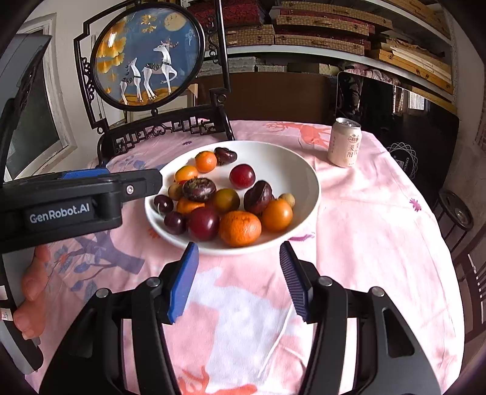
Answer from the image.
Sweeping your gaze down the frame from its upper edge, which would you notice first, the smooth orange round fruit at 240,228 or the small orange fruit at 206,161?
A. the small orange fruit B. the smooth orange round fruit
A
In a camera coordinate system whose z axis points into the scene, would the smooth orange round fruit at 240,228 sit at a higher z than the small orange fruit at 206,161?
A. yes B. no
B
